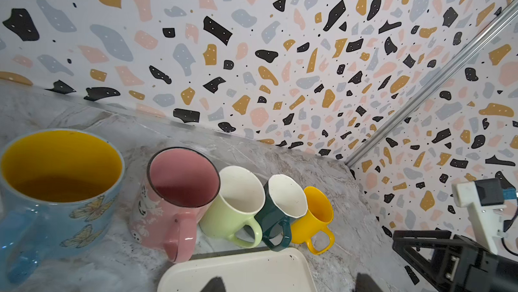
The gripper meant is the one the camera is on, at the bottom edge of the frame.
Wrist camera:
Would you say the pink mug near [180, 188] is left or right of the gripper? Horizontally, the pink mug near [180, 188] is offset from the gripper to the left.
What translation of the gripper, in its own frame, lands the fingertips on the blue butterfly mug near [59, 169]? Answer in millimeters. The hand-frame displacement from the fingertips to the blue butterfly mug near [59, 169] is 250 millimeters left, 22 millimeters down and 151 millimeters forward.
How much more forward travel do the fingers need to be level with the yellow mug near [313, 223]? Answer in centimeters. Measured along the approach axis, the fingertips are short of the yellow mug near [313, 223] by 26.5 centimeters.
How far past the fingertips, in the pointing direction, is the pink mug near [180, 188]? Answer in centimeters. The remaining forward travel before the fingers are even with the pink mug near [180, 188] is 21.9 centimeters.
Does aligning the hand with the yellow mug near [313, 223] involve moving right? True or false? true
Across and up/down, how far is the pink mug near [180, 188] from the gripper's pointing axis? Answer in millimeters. To center the pink mug near [180, 188] on the tool axis, the gripper moves 164 millimeters left and 88 millimeters down.
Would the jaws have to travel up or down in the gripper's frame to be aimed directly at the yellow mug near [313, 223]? To aim directly at the yellow mug near [313, 223], the end effector must shift, in its own frame, down.
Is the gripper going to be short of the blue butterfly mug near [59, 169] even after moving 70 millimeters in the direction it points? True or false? true
